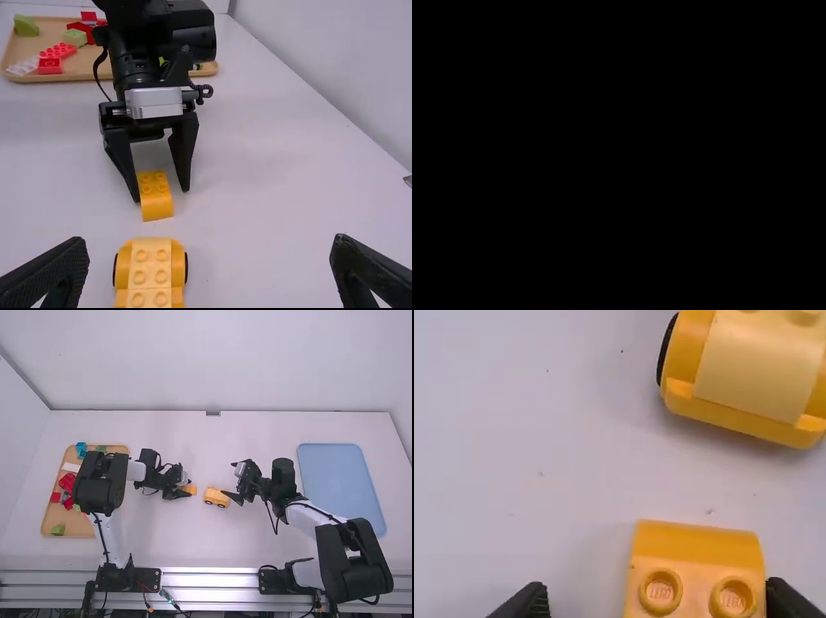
the studded block at (695, 607) depth estimate (cm): 8.4
sensor-to-spot at (447, 448) distance (cm): 13.3
shallower of the spot at (570, 547) and the spot at (719, 582): spot at (719, 582)
camera range gap the spot at (488, 353) over the spot at (446, 561) (cm): 4.3
depth at the spot at (756, 433) (cm): 11.9
